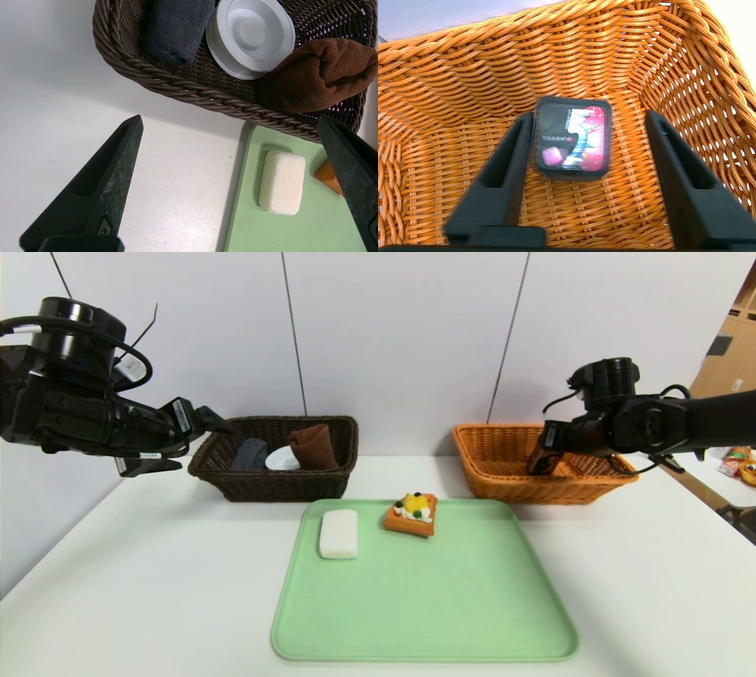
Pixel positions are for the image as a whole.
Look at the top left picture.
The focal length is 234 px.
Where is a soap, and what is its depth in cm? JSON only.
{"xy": [281, 182], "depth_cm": 31.5}
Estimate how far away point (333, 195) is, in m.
0.396
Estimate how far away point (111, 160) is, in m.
0.088
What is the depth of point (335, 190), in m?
0.382
